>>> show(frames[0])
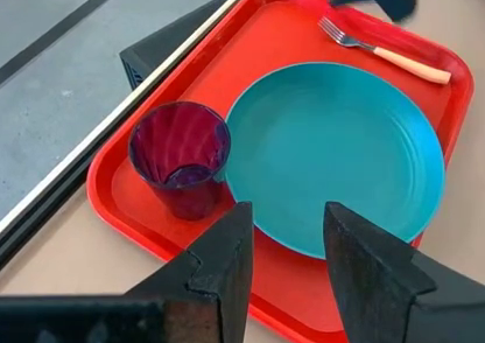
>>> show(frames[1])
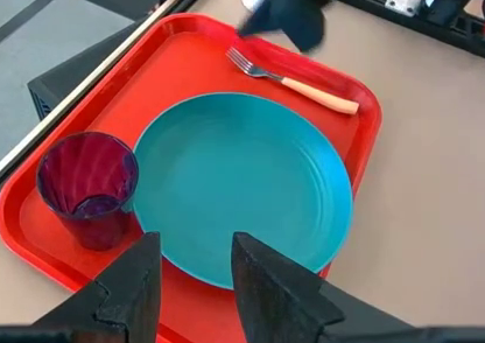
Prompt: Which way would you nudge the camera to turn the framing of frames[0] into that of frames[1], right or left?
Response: Right

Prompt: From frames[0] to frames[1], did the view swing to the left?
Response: No

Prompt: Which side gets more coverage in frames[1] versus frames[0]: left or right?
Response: Right

